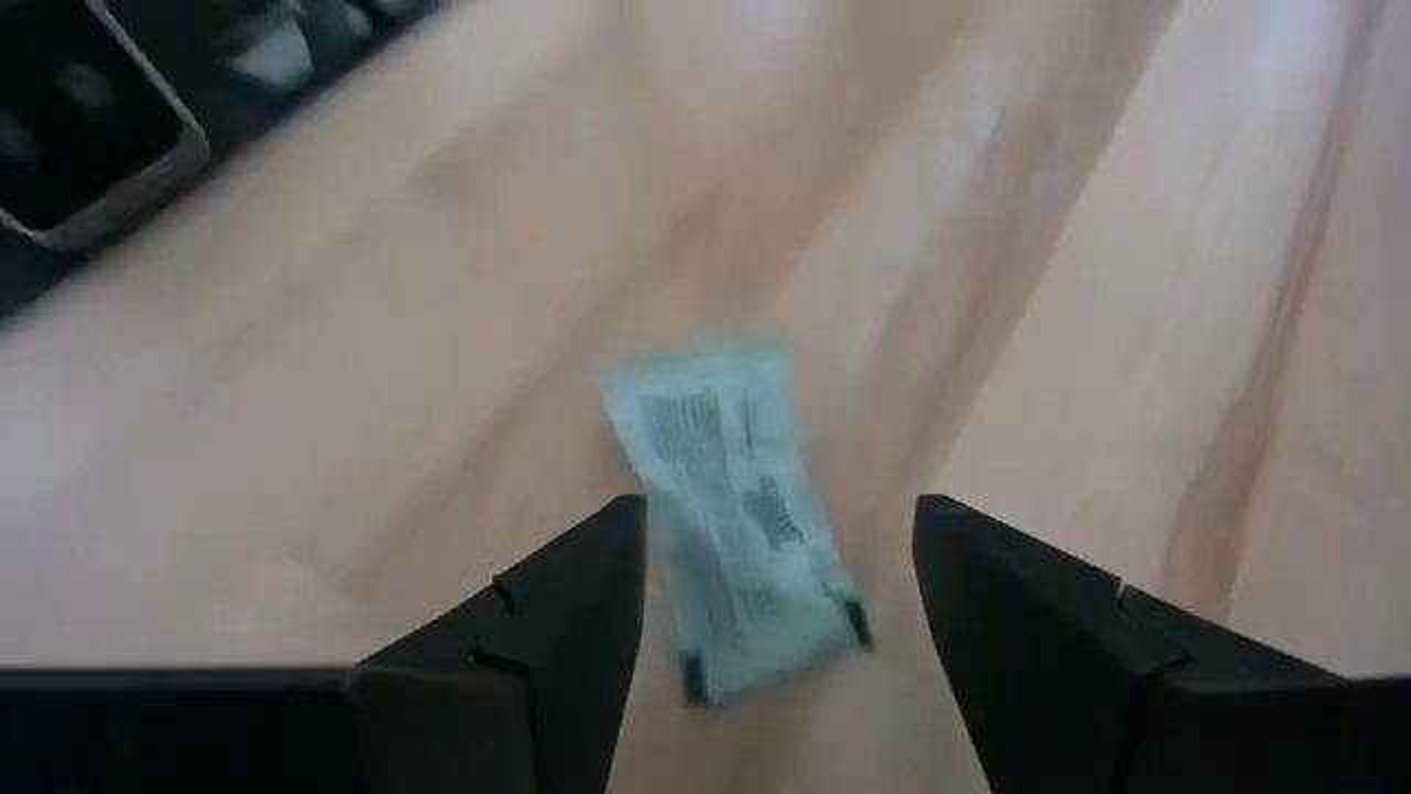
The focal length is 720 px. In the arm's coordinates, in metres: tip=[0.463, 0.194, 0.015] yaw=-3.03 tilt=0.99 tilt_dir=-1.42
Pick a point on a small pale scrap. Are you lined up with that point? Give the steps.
Small pale scrap: at (766, 607)
Where the gripper would land, going straight down: (776, 544)
Error right in the picture ~ -0.002 m
Error up in the picture ~ -0.010 m
Picture right, in the arm's axes = (cos(yaw), sin(yaw)) = (cos(-3.03), sin(-3.03)) = (-0.994, -0.111)
Picture up, in the arm's axes = (-sin(yaw), cos(yaw)) = (0.111, -0.994)
Move = error right * picture right + error up * picture up = -0.002 * (-0.994, -0.111) + (-0.010) * (0.111, -0.994) = (0.001, 0.010) m
New position = tip + move = (0.463, 0.194) + (0.001, 0.010) = (0.464, 0.204) m
Distance to move = sqrt(0.001**2 + 0.010**2) = 0.010 m
Lined up (within 0.02 m)? 0.010 < 0.02, so yes
